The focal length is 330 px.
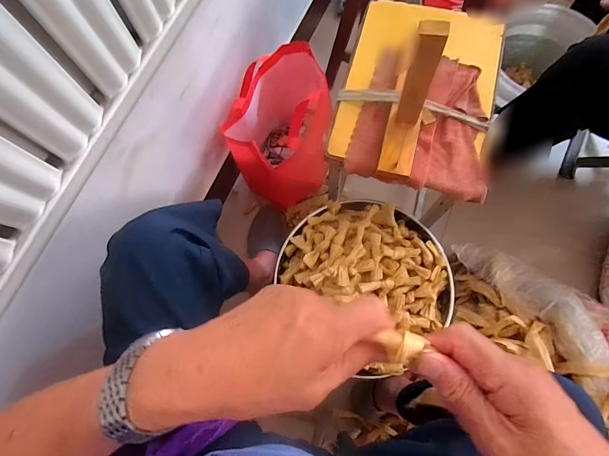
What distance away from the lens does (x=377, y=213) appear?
58.1cm

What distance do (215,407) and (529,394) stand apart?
7.02 inches

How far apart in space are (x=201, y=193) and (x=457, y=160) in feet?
1.90

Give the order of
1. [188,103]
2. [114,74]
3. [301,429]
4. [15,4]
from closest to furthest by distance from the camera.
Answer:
[15,4] < [114,74] < [188,103] < [301,429]

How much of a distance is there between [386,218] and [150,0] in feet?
1.54

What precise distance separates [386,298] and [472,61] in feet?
1.32

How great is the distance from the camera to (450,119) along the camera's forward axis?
50.2 centimetres

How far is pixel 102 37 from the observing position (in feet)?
1.32

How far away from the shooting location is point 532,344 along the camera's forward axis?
605 millimetres

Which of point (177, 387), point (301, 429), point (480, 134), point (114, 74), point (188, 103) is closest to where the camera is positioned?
point (177, 387)

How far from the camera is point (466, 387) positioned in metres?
0.21

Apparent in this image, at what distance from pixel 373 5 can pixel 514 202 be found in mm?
734

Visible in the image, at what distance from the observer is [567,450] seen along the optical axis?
0.18 meters

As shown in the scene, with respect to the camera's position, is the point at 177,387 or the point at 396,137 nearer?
the point at 177,387

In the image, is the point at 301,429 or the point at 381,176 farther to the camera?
the point at 301,429

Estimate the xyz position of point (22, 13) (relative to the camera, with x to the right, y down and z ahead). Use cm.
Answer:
(-27.2, -20.7, 32.2)

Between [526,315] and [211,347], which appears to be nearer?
[211,347]

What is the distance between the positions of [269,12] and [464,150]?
639 mm

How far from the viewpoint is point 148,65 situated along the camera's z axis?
47.5cm

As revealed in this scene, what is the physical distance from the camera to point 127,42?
43.8cm

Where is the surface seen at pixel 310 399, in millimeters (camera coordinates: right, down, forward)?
(3, 101, 196)

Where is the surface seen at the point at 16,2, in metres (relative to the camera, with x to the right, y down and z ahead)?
(-0.272, -0.213, 0.316)

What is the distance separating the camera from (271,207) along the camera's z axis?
91.0 cm
